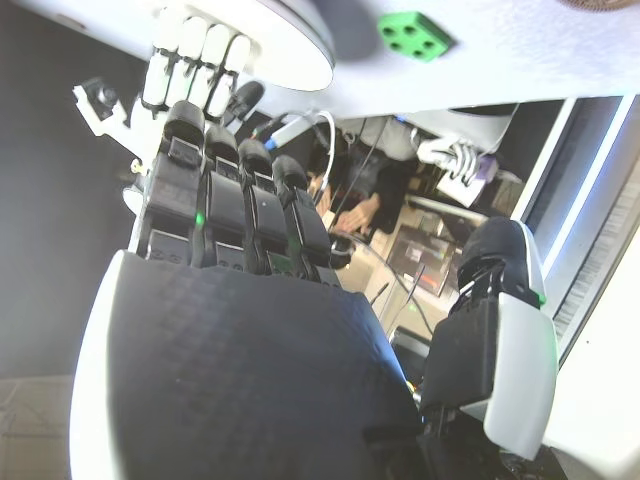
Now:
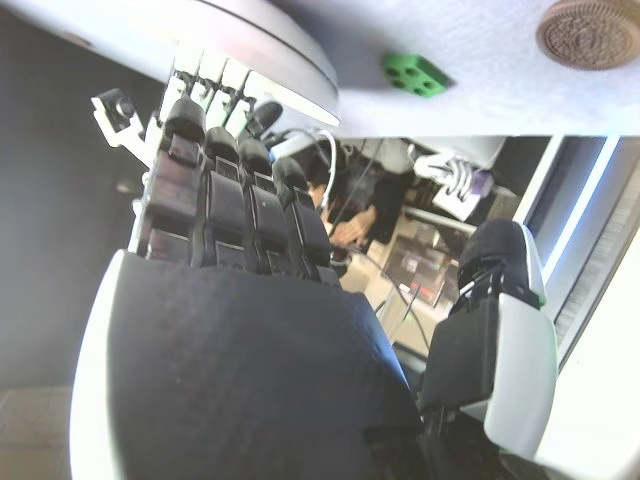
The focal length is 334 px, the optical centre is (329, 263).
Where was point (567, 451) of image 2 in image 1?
[574, 433]
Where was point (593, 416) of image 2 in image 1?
[601, 397]
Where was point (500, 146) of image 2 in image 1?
[505, 128]
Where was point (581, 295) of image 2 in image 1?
[589, 274]
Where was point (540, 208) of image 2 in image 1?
[547, 186]
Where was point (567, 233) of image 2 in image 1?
[575, 210]
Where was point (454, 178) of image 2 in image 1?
[458, 162]
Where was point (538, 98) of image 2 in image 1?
[545, 54]
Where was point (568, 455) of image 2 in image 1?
[575, 438]
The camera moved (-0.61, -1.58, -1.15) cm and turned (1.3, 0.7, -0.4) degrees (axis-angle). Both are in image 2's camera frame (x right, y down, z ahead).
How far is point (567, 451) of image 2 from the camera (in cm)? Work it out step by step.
Match in image 1: (574, 433)
Lens distortion: too large to triangulate
Estimated depth ≈ 38.8 cm
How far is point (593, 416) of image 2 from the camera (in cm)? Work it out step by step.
Match in image 1: (601, 397)
Lens distortion: too large to triangulate
Estimated depth ≈ 37.7 cm
